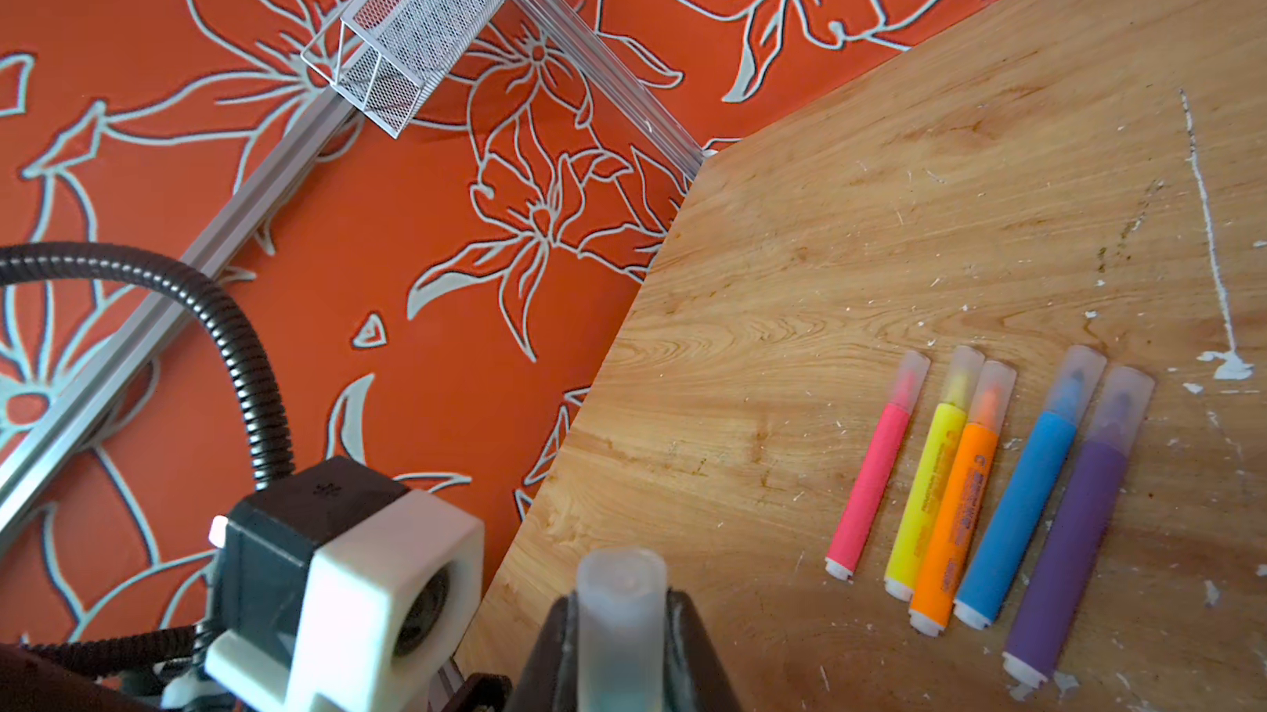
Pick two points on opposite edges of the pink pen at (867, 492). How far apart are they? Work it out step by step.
Actual size: about 13.4 cm
Edge pixels: (835, 576), (921, 355)
Size in pixels = sqrt((921 - 835)^2 + (576 - 355)^2) = 237 px
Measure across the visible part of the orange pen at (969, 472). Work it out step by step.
Actual size: about 13.5 cm
Edge pixels: (923, 633), (1002, 363)
Size in pixels = sqrt((1002 - 923)^2 + (633 - 363)^2) = 281 px
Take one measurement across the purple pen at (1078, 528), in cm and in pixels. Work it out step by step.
Actual size: about 13.4 cm
Edge pixels: (1021, 681), (1138, 371)
Size in pixels = sqrt((1138 - 1021)^2 + (681 - 371)^2) = 331 px
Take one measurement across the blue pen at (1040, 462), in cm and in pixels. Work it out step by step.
Actual size: about 13.4 cm
Edge pixels: (967, 625), (1091, 350)
Size in pixels = sqrt((1091 - 967)^2 + (625 - 350)^2) = 302 px
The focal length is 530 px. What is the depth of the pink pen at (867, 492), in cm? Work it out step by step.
Depth = focal length * actual size / size in pixels = 530 * 13.4 / 237 = 30.0 cm
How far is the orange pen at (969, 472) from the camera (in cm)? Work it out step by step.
Depth = focal length * actual size / size in pixels = 530 * 13.5 / 281 = 25.5 cm
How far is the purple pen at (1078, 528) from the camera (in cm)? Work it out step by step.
Depth = focal length * actual size / size in pixels = 530 * 13.4 / 331 = 21.5 cm
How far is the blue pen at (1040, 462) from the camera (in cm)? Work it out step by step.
Depth = focal length * actual size / size in pixels = 530 * 13.4 / 302 = 23.5 cm
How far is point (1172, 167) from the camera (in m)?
0.277
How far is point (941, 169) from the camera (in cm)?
40.9
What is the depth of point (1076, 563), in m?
0.212
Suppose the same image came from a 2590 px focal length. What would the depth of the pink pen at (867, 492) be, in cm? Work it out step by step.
Depth = focal length * actual size / size in pixels = 2590 * 13.4 / 237 = 146.4 cm
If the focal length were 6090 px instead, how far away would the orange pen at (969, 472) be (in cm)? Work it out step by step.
Depth = focal length * actual size / size in pixels = 6090 * 13.5 / 281 = 292.6 cm
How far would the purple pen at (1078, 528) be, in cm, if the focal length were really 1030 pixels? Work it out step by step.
Depth = focal length * actual size / size in pixels = 1030 * 13.4 / 331 = 41.7 cm
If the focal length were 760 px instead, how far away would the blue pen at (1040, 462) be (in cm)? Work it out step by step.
Depth = focal length * actual size / size in pixels = 760 * 13.4 / 302 = 33.7 cm
